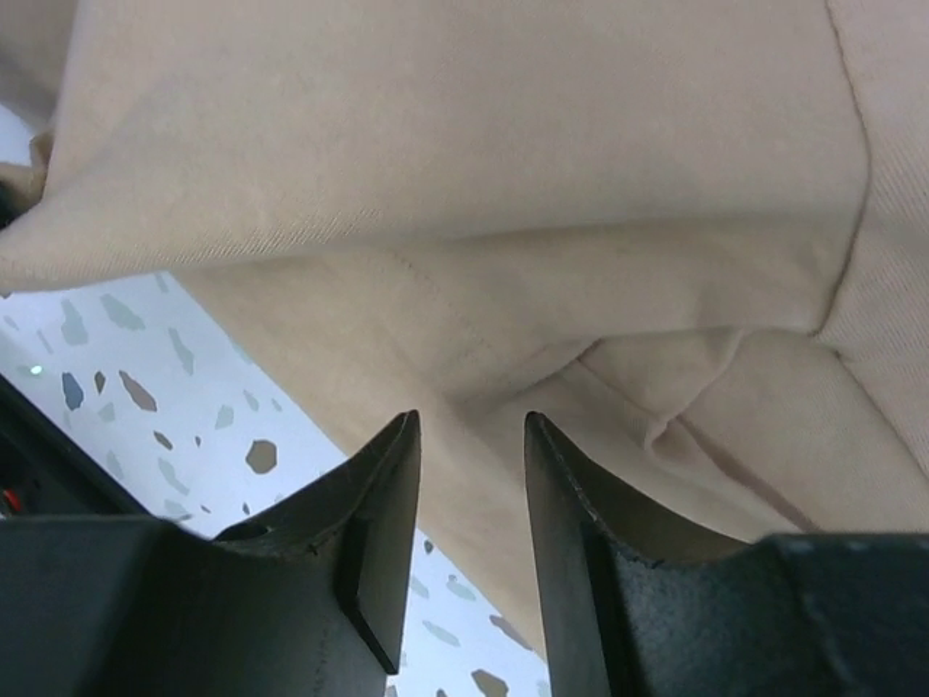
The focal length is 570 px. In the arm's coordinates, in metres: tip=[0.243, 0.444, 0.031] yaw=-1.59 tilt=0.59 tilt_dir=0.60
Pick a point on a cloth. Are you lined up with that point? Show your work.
Cloth: pixel (633, 221)
Where the gripper would land: (484, 408)
Offset right in the picture: about 0.035 m
Offset up in the picture: about 0.055 m
Picture right, in the arm's axes = (cos(yaw), sin(yaw)) = (cos(-1.59), sin(-1.59)) = (-0.019, -1.000)
Picture up, in the arm's axes = (-sin(yaw), cos(yaw)) = (1.000, -0.019)
Move = offset right * picture right + offset up * picture up = 0.035 * (-0.019, -1.000) + 0.055 * (1.000, -0.019) = (0.054, -0.036) m
Goal = tip + move = (0.243, 0.444) + (0.054, -0.036) = (0.297, 0.408) m
Distance to move = sqrt(0.054^2 + (-0.036)^2) = 0.065 m
Lined up (within 0.02 m)? 0.065 >= 0.02, so no
